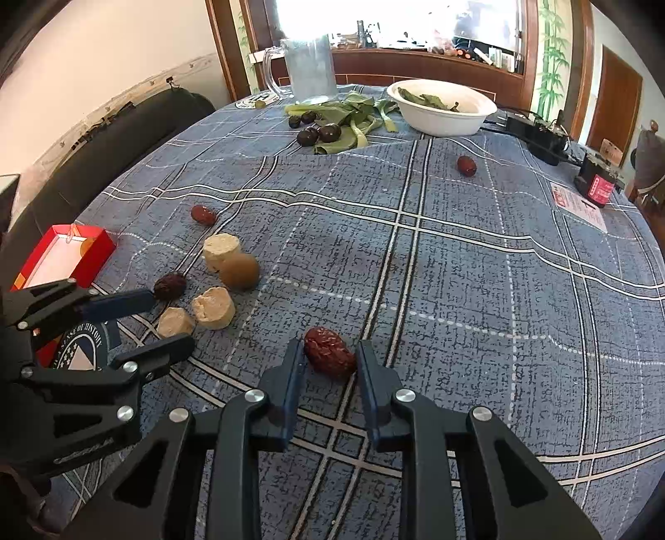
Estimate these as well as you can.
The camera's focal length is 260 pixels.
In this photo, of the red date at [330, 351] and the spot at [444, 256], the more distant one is the spot at [444, 256].
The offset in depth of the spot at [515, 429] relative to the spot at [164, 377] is -39 mm.
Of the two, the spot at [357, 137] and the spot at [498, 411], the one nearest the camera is the spot at [498, 411].
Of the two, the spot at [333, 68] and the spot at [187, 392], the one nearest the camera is the spot at [187, 392].
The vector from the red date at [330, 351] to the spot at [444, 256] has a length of 99 mm.
